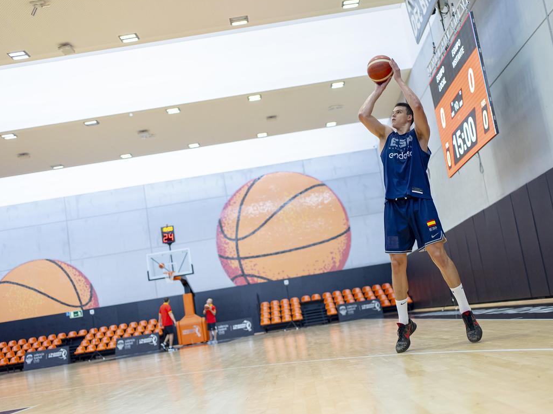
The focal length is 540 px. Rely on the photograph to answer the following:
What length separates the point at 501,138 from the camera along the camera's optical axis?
671cm

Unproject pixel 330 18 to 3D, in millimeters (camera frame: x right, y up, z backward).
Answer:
(1040, 3647, -10392)

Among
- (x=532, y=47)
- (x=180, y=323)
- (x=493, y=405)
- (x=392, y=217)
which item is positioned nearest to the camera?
(x=493, y=405)

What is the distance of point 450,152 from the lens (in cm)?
755

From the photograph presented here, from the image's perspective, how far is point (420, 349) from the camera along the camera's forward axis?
126 inches

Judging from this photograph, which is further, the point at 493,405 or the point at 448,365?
the point at 448,365

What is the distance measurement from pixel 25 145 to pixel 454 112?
878cm

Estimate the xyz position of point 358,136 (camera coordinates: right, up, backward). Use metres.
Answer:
(2.55, 2.20, -16.81)

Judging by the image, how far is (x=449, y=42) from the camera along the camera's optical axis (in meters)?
7.08

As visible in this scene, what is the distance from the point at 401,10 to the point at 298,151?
22.3 feet

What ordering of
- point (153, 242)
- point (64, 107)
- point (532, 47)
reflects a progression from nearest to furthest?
point (532, 47), point (64, 107), point (153, 242)

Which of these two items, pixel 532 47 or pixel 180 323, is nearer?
pixel 532 47

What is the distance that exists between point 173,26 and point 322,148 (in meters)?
8.92

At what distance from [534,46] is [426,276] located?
674 centimetres

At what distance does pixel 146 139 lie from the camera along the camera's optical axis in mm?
12435

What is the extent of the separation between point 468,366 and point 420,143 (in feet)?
5.74

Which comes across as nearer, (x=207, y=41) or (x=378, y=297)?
(x=207, y=41)

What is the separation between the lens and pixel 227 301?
52.2 feet

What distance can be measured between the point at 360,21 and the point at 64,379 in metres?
8.12

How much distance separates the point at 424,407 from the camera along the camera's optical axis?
157cm

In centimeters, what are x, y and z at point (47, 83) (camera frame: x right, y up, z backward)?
(-438, 237, -1038)

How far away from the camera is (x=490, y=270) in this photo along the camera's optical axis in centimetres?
728

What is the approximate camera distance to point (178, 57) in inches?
414
